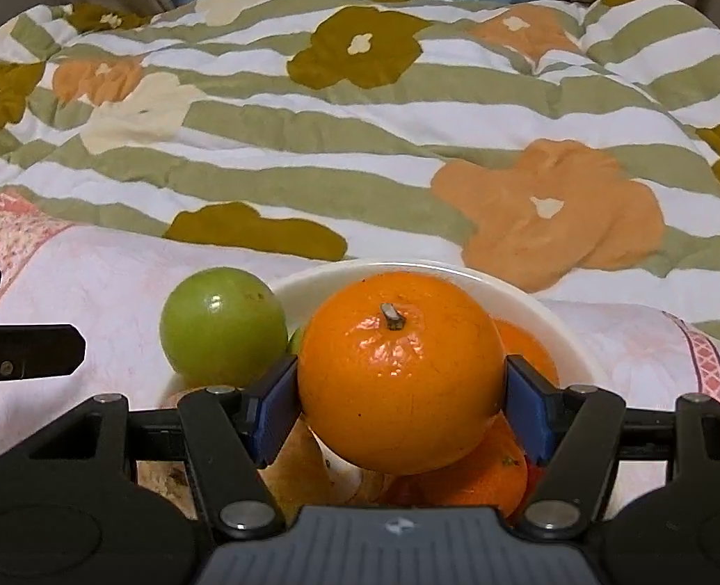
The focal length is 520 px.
Q1. Tell me if the spot at (442, 250) is farther away than the spot at (194, 434).
A1. yes

Q2. Report the depth value at the spot at (648, 239). Use metres. Roughly is fine. Digits only.
A2. 0.51

Q3. Does the camera see the spot at (627, 522) from a shorter distance than the spot at (490, 153)?
A3. yes

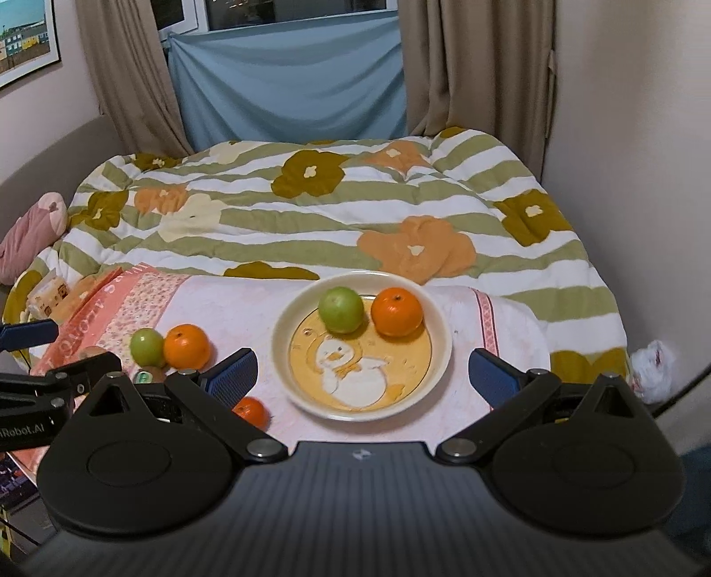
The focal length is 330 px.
Q4. Tell me if the spot at (181, 519) is farther away than the spot at (344, 372).
A4. no

Q5. Report the depth value at the spot at (191, 355). Use metres. Roughly is fine. Digits only.
A5. 0.34

Q6. Does the camera see the spot at (251, 317) from a shorter distance than the spot at (567, 186)?
A6. yes

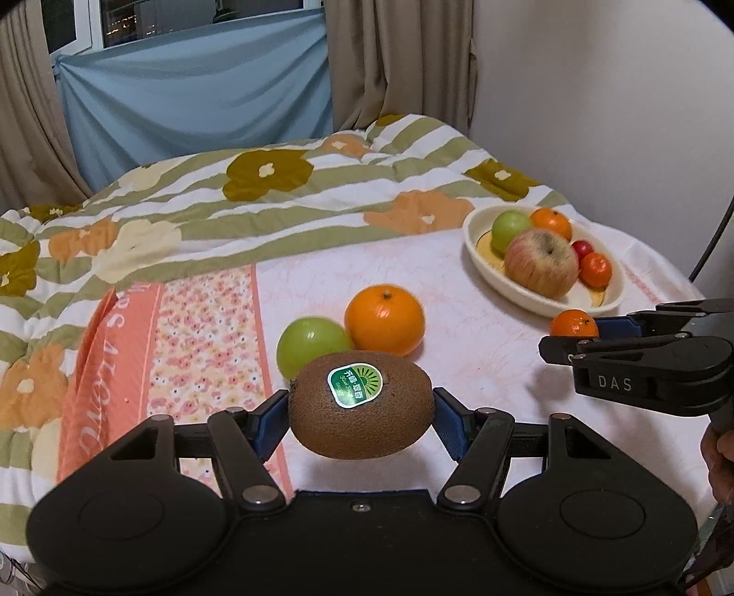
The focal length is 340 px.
Q7. Tell me if the spot at (194, 430) is farther away than the spot at (454, 328).
A7. no

Q8. Report the depth value at the spot at (493, 116). Use metres. Roughly is fine. Digits only.
A8. 1.18

Q9. Does the camera see the spot at (245, 166) from a shorter distance than the spot at (181, 127)?
A9. yes

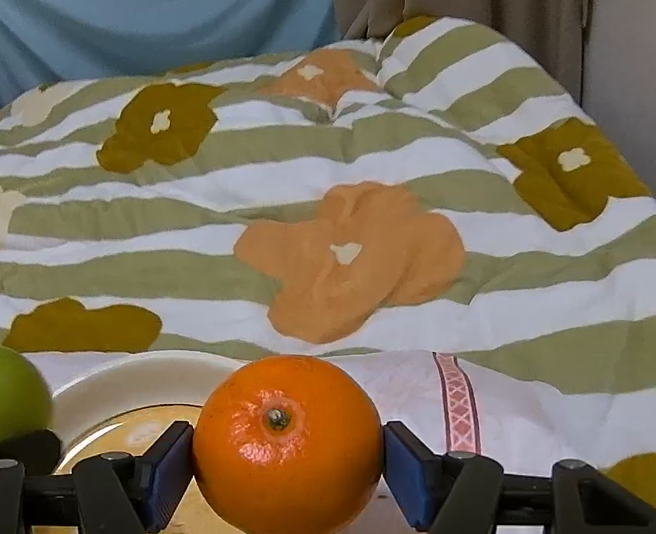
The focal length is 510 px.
Q10. Tell me if the spot at (179, 76) is farther away than the spot at (115, 184).
A10. yes

Q11. Report the depth value at the spot at (117, 407). Use metres. Roughly is fine. Digits only.
A11. 0.26

Q12. Does the camera see the spot at (253, 251) from a shorter distance than the spot at (472, 450)?
A12. no

